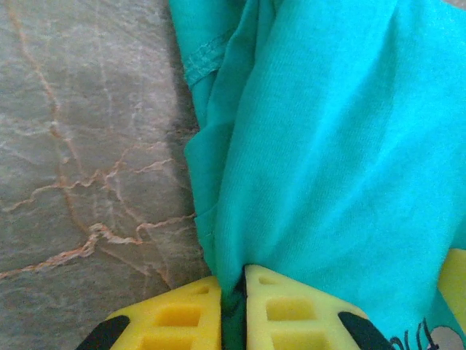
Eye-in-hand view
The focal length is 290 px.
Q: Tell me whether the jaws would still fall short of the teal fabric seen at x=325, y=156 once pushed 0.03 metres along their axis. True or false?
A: False
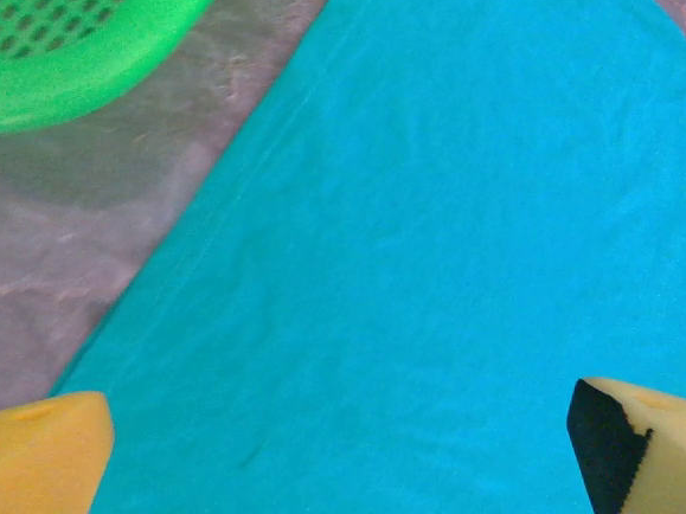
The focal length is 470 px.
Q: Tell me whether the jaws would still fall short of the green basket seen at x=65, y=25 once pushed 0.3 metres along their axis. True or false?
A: False
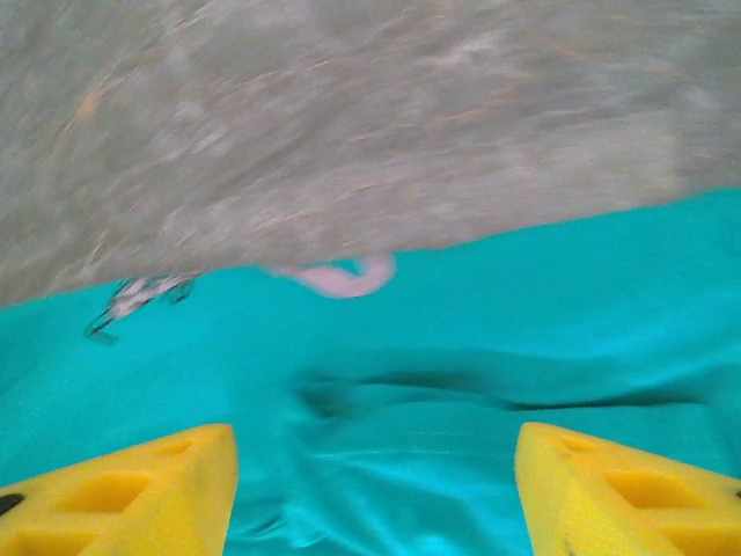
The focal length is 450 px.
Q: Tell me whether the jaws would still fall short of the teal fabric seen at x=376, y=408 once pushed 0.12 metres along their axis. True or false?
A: False
